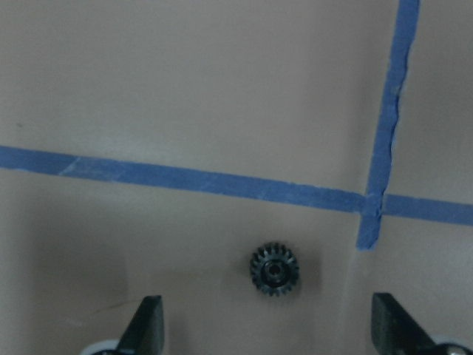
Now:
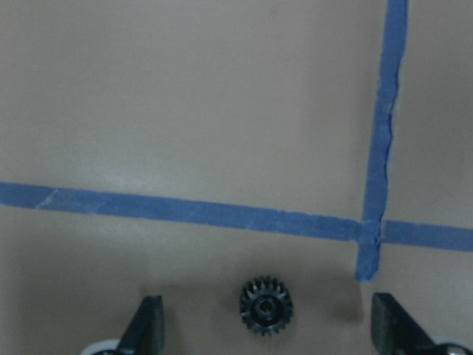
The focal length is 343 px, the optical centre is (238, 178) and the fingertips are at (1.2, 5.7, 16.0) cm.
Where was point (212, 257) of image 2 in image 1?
[225, 225]
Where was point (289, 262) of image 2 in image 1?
[297, 230]
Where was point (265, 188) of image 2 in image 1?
[277, 162]
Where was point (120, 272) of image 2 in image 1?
[138, 237]
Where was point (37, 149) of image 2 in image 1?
[61, 118]
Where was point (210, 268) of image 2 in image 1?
[223, 235]
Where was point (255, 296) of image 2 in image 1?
[265, 260]
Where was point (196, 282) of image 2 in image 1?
[210, 247]
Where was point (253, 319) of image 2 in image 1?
[263, 281]
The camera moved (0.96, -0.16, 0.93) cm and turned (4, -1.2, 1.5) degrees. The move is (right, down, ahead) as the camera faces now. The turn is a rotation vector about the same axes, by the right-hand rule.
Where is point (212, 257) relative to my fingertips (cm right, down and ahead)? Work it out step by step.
In image 1: (225, 225)
Lens distortion: small
Corrected for the turn = (225, 225) rotated by (-4, 1.2, -1.5) degrees = (234, 250)
Shift in x = 234 - 212 = 22 px
Pixels from centre = 234 - 238 = -4 px
Depth = (focal length · move right - pixels from centre · move ahead) / shift = (343 · 0.96 - (-4) · 0.93) / 22 = (329.28 - (-3.72)) / 22 = 333 / 22 = 15.1 cm
Right of the camera = (x - centre x) · depth / focal length = (212 - 238) · 15.1 / 343 = -1.1 cm
Down from the camera = (y - centre y) · depth / focal length = (257 - 178) · 15.1 / 343 = 3.5 cm
Offset = (right, down, depth) - fingertips = (-1.1, 3.5, 15.1) - (1.2, 5.7, 16.0) = (-2.3, -2.2, -0.9) cm
Between the fingers? no
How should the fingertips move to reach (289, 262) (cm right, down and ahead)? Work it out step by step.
In image 1: (297, 230)
Lens distortion: small
Corrected for the turn = (297, 230) rotated by (-4, 1.2, -1.5) degrees = (307, 253)
Shift in x = 307 - 289 = 18 px
Pixels from centre = 307 - 238 = 69 px
Depth = (focal length · move right - pixels from centre · move ahead) / shift = (343 · 0.96 - 69 · 0.93) / 18 = (329.28 - 64.17) / 18 = 265.11 / 18 = 14.7 cm
Right of the camera = (x - centre x) · depth / focal length = (289 - 238) · 14.7 / 343 = 2.2 cm
Down from the camera = (y - centre y) · depth / focal length = (262 - 178) · 14.7 / 343 = 3.6 cm
Offset = (right, down, depth) - fingertips = (2.2, 3.6, 14.7) - (1.2, 5.7, 16.0) = (1.0, -2.1, -1.3) cm
Between the fingers? no
